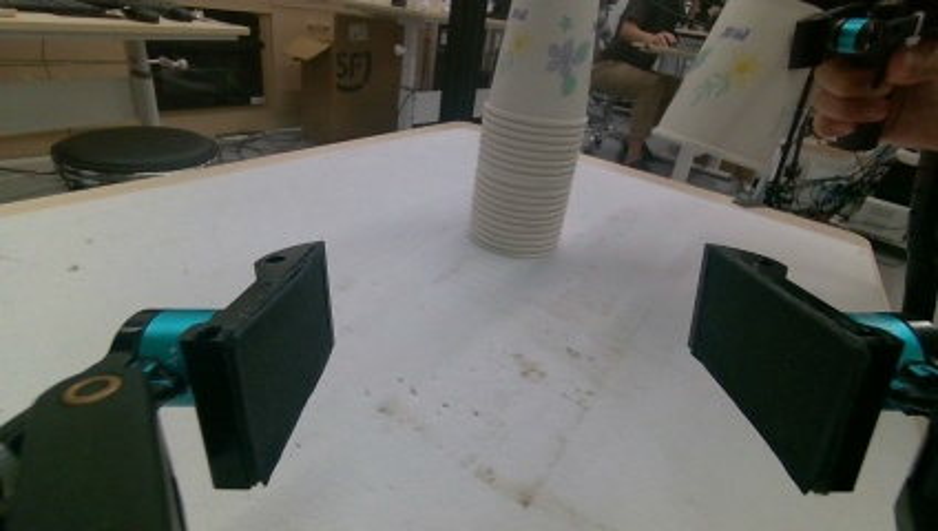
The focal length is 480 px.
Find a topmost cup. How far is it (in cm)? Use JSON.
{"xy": [545, 56], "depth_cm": 29.6}
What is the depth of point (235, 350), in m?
0.064
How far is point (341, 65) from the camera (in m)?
2.485
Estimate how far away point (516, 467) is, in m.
0.190
